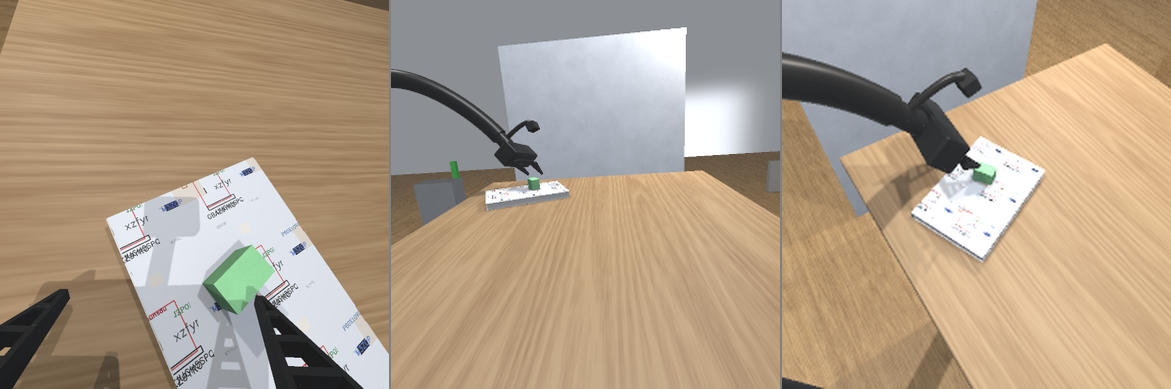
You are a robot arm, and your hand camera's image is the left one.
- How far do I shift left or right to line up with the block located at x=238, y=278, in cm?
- Right: 4.5 cm.
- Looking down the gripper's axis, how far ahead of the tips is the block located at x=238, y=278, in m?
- 0.015 m.
